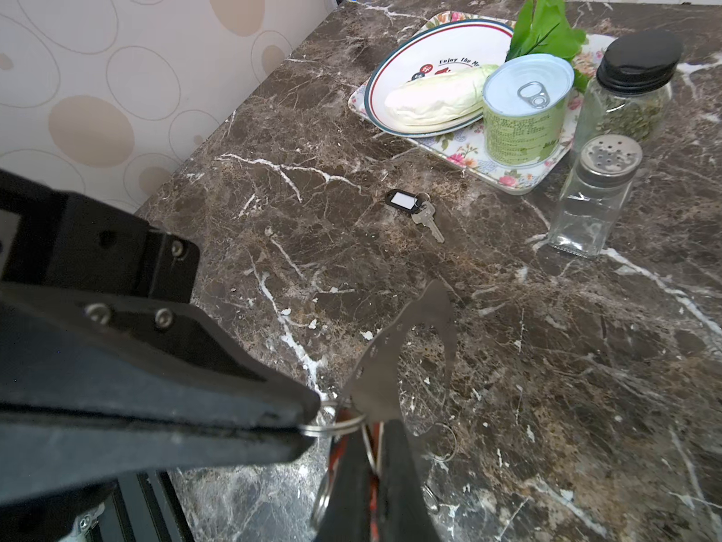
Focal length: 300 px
Operator: In this picture, how far from the camera is the tray at column 519, row 183 (centimeters)?
Robot: 29.4 centimetres
Operator: Depth-wise, how much farther is the black key at column 401, row 201 than the jar at column 624, row 94 (centimeters)?
Robot: 14.7 centimetres
Operator: Which object, point column 250, row 36 or the table at column 601, row 375, has more distance to the camera?
Robot: Point column 250, row 36
Operator: What's the depth to point column 363, row 149 (centimeters)?
Robot: 40.8 centimetres
Operator: Depth estimate for point column 254, row 39, please. [centimeters]
Robot: 61.5 centimetres
